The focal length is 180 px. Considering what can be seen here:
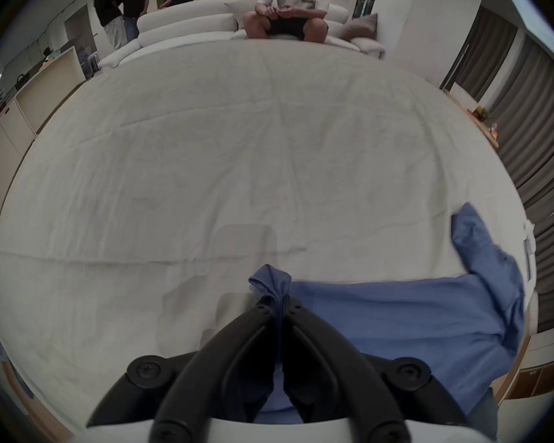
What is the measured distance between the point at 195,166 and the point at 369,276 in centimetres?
19.9

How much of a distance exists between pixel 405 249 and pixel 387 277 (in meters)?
0.04

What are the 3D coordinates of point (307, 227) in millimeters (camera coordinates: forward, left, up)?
(159, -27, -6)

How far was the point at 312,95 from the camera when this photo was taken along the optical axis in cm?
25.4

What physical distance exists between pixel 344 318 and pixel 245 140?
0.20m

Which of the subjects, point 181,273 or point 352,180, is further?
point 352,180

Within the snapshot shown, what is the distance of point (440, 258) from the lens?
0.523ft

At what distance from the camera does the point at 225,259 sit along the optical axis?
14.1 cm

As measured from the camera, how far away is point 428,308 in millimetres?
126

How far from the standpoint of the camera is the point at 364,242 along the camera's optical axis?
158 mm

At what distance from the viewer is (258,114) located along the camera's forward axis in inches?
8.56

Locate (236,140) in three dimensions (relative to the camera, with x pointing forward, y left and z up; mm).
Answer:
(193, 46, 91)

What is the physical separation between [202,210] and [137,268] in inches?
3.17

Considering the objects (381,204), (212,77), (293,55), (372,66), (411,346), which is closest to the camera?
(411,346)

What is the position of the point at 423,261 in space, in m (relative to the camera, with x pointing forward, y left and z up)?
(0.156, -0.159, -0.045)

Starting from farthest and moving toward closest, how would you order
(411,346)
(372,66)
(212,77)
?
(372,66) > (212,77) > (411,346)

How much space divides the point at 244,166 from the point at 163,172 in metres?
0.09

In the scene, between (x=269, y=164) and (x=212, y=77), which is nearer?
(x=269, y=164)

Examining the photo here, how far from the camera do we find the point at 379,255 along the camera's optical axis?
0.507 feet

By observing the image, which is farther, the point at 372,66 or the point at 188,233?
the point at 372,66

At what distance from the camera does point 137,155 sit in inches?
6.90

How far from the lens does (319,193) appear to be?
0.572 feet

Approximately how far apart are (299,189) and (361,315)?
0.12m
